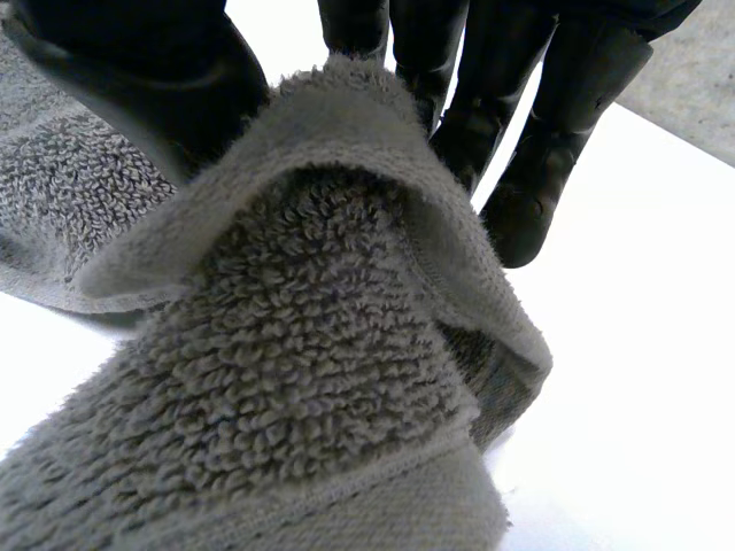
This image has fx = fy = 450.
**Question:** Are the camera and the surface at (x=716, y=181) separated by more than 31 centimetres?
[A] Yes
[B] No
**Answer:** A

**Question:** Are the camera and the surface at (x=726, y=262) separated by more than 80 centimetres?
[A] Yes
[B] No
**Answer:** B

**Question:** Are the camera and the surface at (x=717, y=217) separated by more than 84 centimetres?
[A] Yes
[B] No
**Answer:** B

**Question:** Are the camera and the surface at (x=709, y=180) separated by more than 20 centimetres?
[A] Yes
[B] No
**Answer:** A

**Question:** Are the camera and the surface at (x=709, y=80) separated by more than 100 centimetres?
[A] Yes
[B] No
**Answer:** B

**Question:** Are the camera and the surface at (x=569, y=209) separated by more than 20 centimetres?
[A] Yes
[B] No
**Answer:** A

